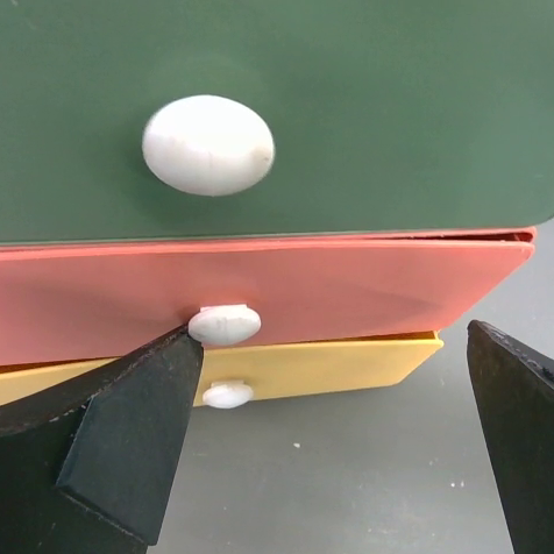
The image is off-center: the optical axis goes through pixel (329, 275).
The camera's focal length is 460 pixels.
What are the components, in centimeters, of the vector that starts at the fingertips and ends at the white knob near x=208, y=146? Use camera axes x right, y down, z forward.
-2.0, -4.0, -7.7
